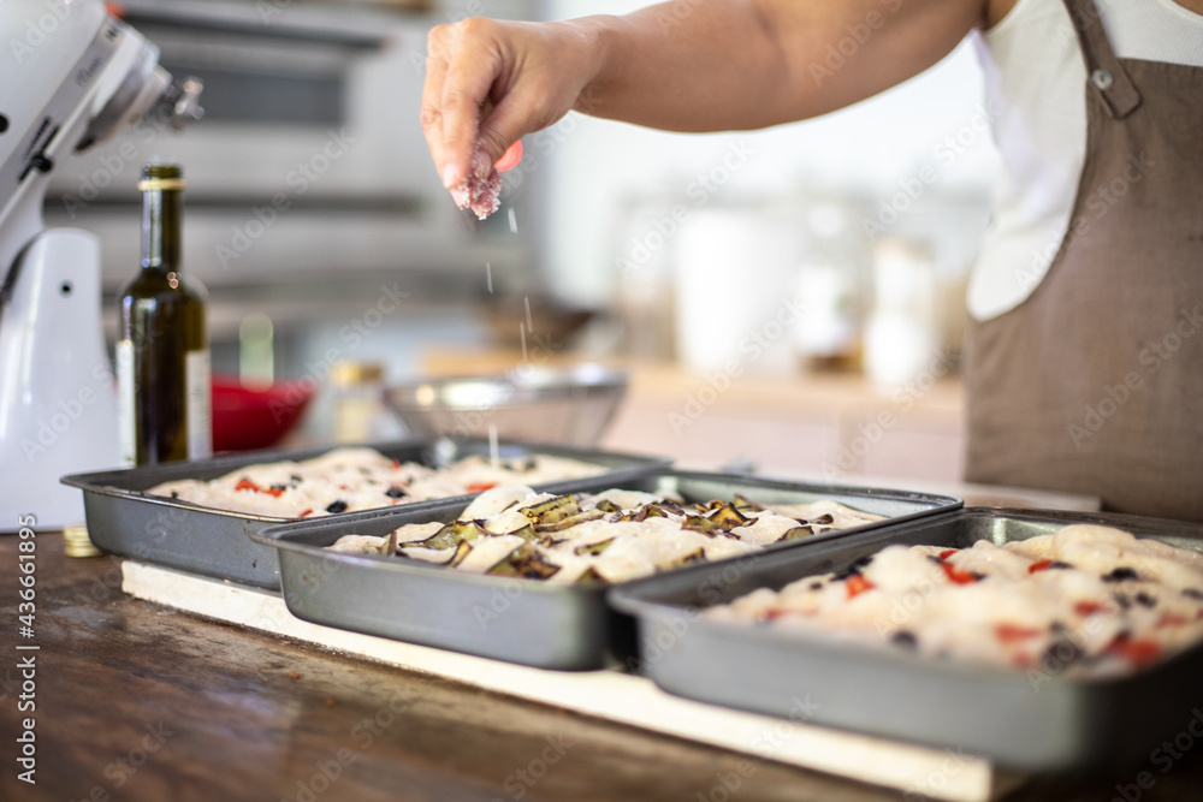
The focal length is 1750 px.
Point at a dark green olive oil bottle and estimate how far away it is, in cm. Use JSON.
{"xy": [163, 339], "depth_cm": 147.7}
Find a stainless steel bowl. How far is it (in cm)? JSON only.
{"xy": [515, 405], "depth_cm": 173.8}
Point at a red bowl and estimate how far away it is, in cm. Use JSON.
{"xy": [255, 413], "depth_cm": 187.4}
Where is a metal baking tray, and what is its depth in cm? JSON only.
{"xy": [509, 599], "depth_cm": 104.2}
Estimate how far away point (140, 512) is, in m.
1.281
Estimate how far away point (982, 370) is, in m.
1.693
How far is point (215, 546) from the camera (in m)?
1.232
